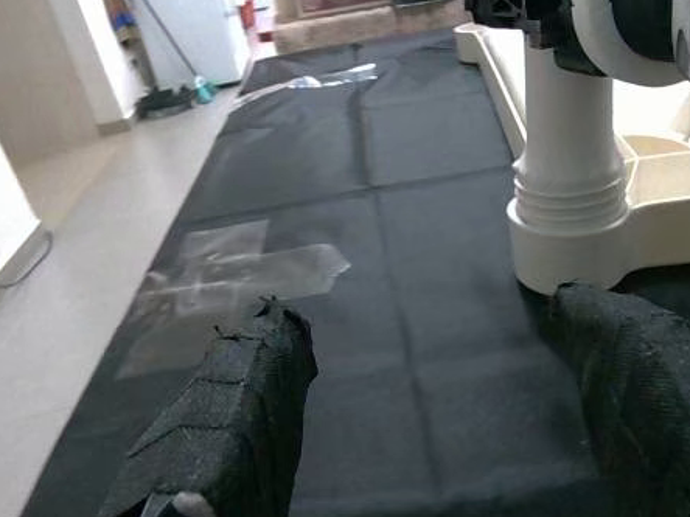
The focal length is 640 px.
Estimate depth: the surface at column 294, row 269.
approx. 14.5 in
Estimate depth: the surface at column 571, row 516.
approx. 7.8 in
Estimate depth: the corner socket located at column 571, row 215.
approx. 10.3 in
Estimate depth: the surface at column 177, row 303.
approx. 14.3 in
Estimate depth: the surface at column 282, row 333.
approx. 3.7 in
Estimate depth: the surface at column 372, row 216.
approx. 16.1 in
